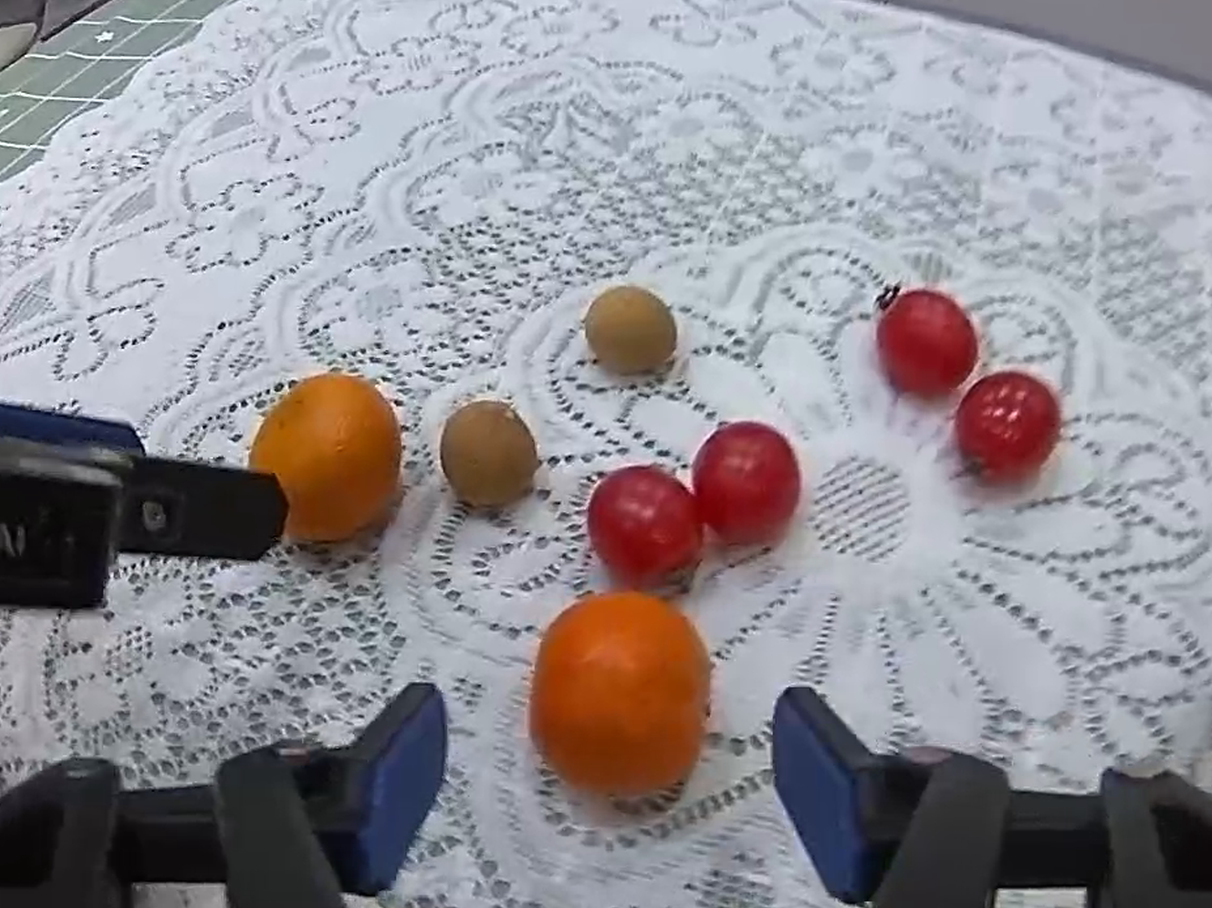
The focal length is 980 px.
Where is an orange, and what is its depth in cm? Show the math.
Location: (621, 690)
Endpoints: (619, 592), (619, 800)
Apparent size = 800 - 592 = 208 px
Physical size ≈ 4.5 cm
Depth = focal length * physical size / apparent size = 980 * 4.5 / 208 = 21.2 cm
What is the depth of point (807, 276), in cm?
33.3
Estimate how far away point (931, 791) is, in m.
0.093
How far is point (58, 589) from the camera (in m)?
0.120
